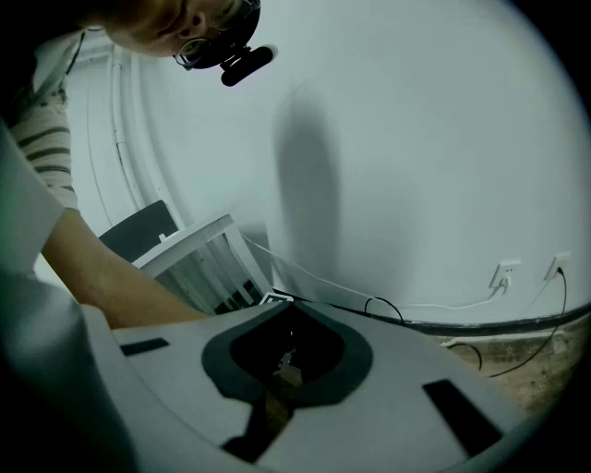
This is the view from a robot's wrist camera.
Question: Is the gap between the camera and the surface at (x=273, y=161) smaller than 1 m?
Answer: Yes.

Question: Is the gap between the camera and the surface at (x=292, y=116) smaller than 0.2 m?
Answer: No.

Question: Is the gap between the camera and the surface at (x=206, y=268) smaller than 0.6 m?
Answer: No.

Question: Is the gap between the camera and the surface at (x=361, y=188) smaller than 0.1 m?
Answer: No.

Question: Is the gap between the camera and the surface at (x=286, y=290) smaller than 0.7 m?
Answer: No.

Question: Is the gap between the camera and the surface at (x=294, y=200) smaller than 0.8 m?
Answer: Yes.

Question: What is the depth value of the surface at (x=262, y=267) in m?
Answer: 0.885

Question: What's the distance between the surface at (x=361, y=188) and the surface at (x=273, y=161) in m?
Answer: 0.291

